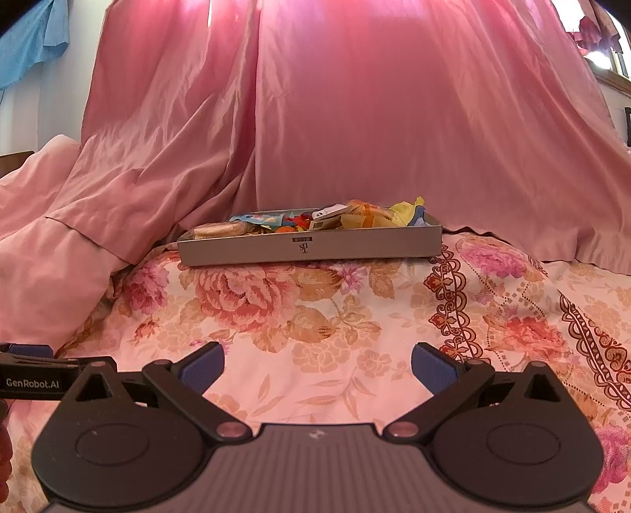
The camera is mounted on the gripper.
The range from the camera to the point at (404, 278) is 329 millimeters.
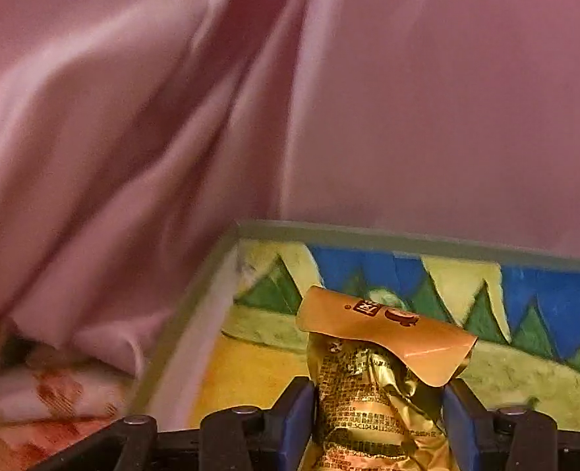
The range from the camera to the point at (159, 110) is 270 millimeters.
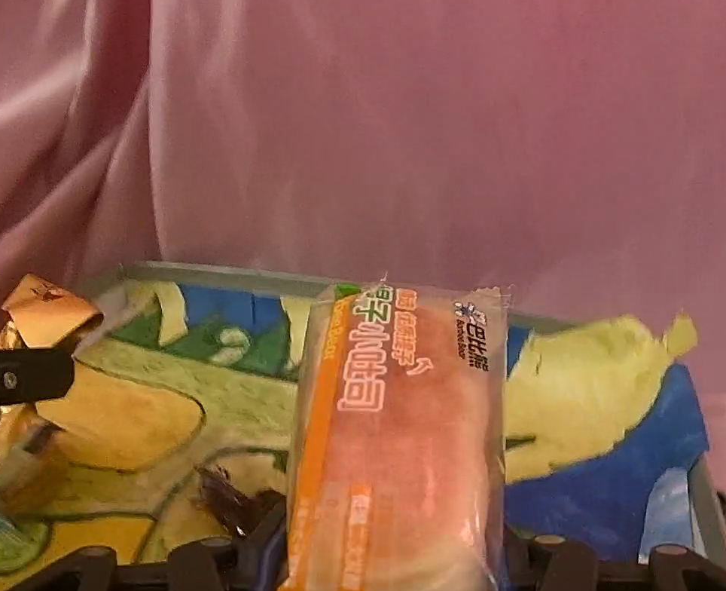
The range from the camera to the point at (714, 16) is 261 millimeters.
